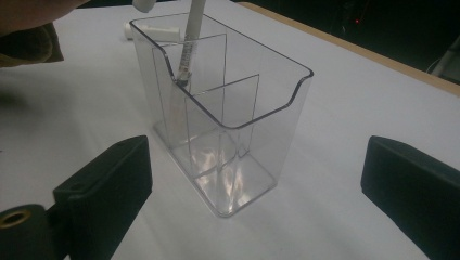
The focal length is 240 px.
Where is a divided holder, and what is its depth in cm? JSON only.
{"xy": [240, 105], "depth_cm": 17.2}
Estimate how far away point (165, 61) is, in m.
0.138
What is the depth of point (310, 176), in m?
0.205
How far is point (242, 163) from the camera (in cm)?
13.3
